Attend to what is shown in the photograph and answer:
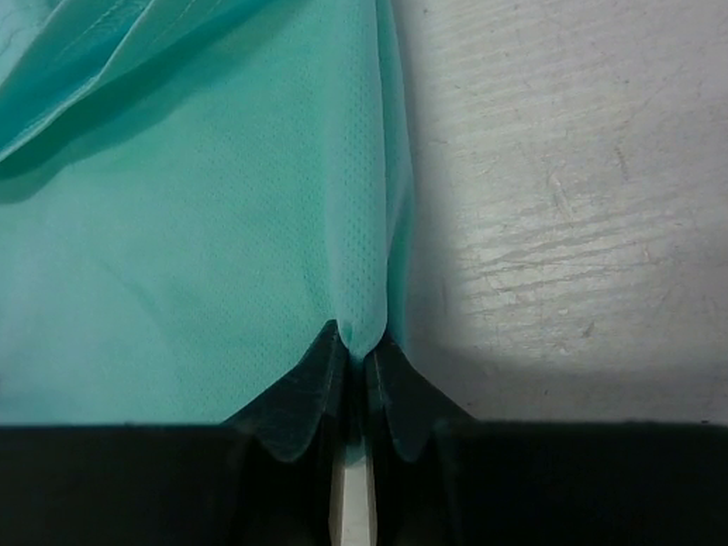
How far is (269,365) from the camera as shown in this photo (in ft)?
0.52

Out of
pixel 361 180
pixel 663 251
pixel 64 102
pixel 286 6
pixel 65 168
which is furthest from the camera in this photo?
pixel 65 168

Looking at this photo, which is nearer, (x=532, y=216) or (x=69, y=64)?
(x=532, y=216)

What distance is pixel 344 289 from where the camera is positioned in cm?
14.0

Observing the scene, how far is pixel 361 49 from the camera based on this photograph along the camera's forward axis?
0.14 m

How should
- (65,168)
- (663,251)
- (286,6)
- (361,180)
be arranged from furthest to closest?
(65,168) → (286,6) → (361,180) → (663,251)

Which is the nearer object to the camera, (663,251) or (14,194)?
(663,251)

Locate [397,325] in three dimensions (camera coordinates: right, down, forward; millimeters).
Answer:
(9, 14, 145)

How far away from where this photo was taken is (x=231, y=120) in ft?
0.55

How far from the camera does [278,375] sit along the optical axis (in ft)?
0.52

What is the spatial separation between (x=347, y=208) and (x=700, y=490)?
0.12 m

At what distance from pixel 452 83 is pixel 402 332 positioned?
6.6 centimetres

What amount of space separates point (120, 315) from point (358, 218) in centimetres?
10.3

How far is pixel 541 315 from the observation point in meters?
0.13

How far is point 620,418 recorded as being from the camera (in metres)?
0.12

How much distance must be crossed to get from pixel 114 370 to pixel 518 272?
142 mm

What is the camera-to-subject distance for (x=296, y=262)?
0.511 ft

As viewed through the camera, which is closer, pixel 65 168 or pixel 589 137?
pixel 589 137

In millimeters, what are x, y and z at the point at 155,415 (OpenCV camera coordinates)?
(-69, 47, 182)

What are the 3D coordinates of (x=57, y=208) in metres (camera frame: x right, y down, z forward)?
(-0.117, -0.024, 0.208)

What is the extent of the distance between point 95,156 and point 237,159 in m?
0.07

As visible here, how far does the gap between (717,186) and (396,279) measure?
0.07 metres

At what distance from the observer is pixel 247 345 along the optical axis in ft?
0.54
